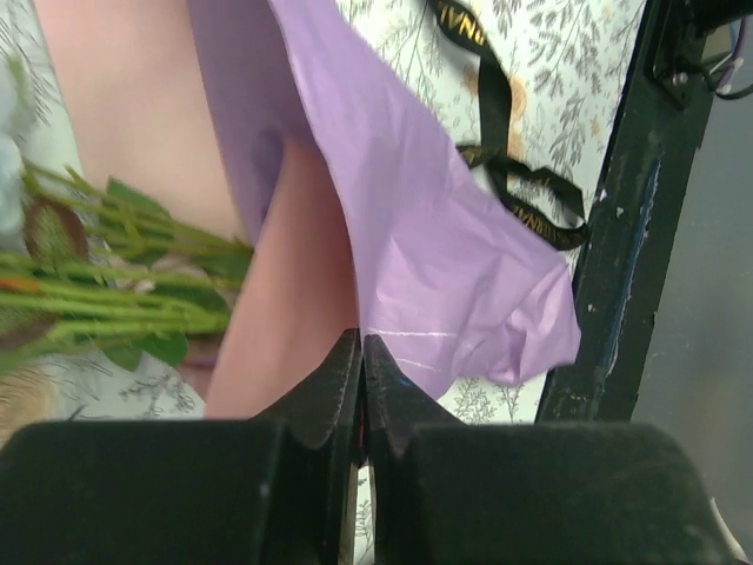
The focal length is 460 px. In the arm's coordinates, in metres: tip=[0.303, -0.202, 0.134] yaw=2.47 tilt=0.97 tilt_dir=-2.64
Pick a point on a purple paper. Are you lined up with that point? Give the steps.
Purple paper: pixel (466, 294)
Spot straight below the gripper: (259, 316)
Error right in the image ≈ 0.062 m
Error up in the image ≈ 0.014 m
Image right, in the arm's axes = (cos(yaw), sin(yaw)) = (cos(2.47), sin(2.47)) = (-0.783, 0.622)
Image up, in the arm's axes = (-sin(yaw), cos(yaw)) = (-0.622, -0.783)
Move = error right × image right + error up × image up = 0.062 × (-0.783, 0.622) + 0.014 × (-0.622, -0.783) = (-0.057, 0.028) m
Target = tip + move = (0.303, -0.202) + (-0.057, 0.028) = (0.246, -0.174) m
Length of the move = √((-0.057)² + 0.028²) = 0.064 m
Lined up (within 0.02 m)? 0.064 ≥ 0.02, so no
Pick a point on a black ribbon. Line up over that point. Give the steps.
Black ribbon: pixel (459, 24)
Spot straight below the gripper: (259, 316)
Error right in the image ≈ 0.116 m
Error up in the image ≈ 0.178 m
Image right, in the arm's axes = (cos(yaw), sin(yaw)) = (cos(2.47), sin(2.47)) = (-0.783, 0.622)
Image up, in the arm's axes = (-sin(yaw), cos(yaw)) = (-0.622, -0.783)
Move = error right × image right + error up × image up = 0.116 × (-0.783, 0.622) + 0.178 × (-0.622, -0.783) = (-0.202, -0.067) m
Target = tip + move = (0.303, -0.202) + (-0.202, -0.067) = (0.101, -0.269) m
Length of the move = √((-0.202)² + (-0.067)²) = 0.213 m
Lined up already (within 0.02 m)? 0.213 ≥ 0.02, so no
